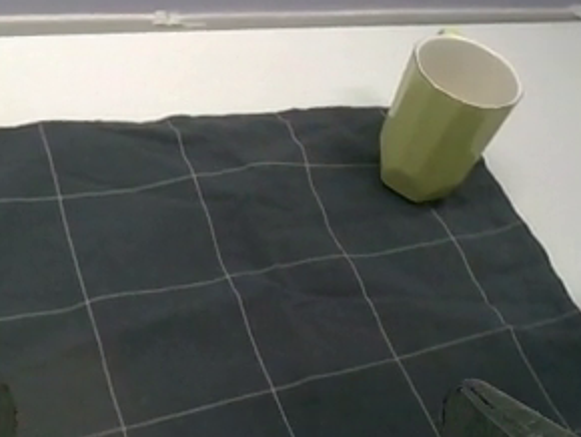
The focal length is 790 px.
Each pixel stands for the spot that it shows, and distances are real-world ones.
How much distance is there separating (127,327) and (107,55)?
276 millimetres

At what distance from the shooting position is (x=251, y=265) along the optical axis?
54.0cm

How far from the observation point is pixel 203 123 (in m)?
0.619

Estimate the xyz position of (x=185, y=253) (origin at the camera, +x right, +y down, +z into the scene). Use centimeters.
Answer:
(-7.1, 2.4, 53.0)

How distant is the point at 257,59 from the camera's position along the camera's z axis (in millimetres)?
710

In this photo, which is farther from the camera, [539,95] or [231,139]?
[539,95]

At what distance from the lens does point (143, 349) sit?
1.550ft

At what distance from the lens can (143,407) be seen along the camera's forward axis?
17.59 inches

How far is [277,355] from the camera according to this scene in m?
0.498

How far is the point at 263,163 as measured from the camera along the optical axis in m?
0.603

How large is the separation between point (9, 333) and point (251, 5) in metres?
0.440

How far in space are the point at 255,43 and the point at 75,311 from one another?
1.131ft

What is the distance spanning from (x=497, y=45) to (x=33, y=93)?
1.572 ft

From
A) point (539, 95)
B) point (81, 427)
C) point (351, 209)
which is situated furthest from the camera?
point (539, 95)

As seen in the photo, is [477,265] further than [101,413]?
Yes

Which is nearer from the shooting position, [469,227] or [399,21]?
[469,227]

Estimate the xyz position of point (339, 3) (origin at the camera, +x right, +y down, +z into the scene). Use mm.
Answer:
(48, -214, 817)

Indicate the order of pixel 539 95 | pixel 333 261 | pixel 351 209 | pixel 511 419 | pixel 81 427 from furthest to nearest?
pixel 539 95, pixel 351 209, pixel 333 261, pixel 81 427, pixel 511 419

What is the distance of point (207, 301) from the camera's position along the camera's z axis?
1.671 feet

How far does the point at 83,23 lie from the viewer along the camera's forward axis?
0.691 m

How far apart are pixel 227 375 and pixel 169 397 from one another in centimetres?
4.1

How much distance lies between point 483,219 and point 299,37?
0.817ft

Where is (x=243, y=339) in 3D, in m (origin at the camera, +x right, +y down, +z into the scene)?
(-0.030, 0.078, 0.498)
